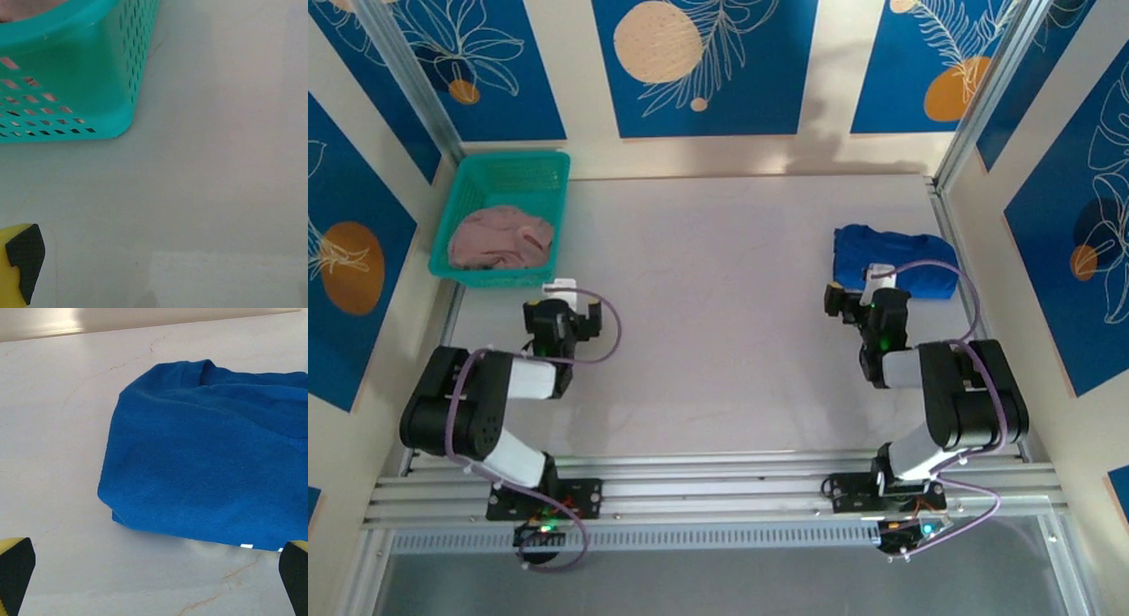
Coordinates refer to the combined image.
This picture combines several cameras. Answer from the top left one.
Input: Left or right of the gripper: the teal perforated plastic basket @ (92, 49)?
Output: I'm going with left.
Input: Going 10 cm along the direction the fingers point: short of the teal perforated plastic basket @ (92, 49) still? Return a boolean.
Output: False
